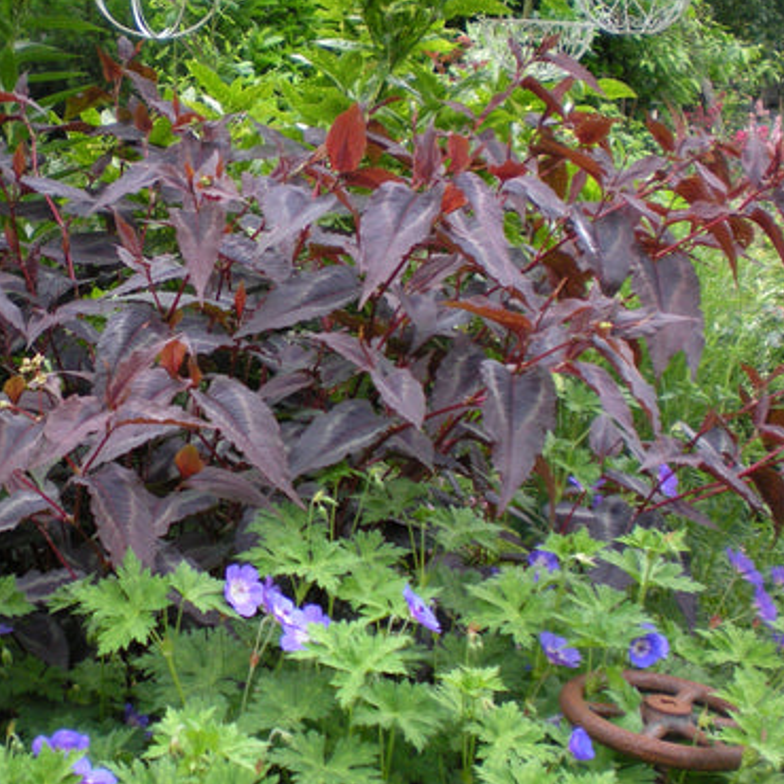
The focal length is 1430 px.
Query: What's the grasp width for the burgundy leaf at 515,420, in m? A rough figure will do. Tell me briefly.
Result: The burgundy leaf at 515,420: about 0.06 m.
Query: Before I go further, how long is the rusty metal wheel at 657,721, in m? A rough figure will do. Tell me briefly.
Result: I'd say 0.15 m.
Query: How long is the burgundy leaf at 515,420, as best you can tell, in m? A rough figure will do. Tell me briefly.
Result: About 0.13 m.
